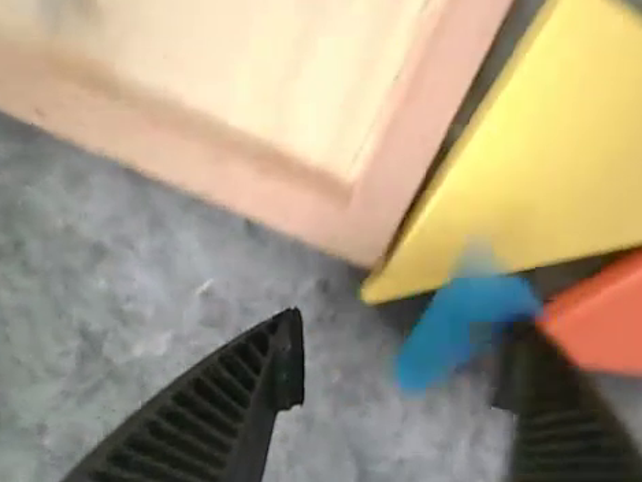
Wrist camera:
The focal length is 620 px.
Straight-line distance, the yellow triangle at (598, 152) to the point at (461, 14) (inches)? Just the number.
1.4
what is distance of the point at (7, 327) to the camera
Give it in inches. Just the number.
5.5
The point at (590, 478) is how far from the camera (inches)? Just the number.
3.3
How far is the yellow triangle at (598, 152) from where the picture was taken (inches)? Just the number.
4.4
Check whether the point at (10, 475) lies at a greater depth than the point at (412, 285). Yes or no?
yes
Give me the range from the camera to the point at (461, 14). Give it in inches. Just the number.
4.1
